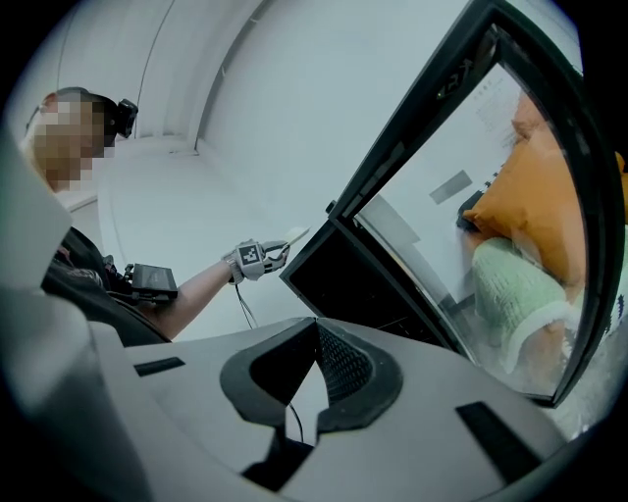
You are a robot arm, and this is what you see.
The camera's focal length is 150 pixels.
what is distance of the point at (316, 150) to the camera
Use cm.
83.5cm.

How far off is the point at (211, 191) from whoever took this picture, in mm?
1154mm.

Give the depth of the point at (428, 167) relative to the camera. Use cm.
14.9cm.

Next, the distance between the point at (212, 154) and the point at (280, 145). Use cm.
101.0cm.

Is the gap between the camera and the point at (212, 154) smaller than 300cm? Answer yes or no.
Yes.

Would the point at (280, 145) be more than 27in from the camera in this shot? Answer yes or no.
Yes.

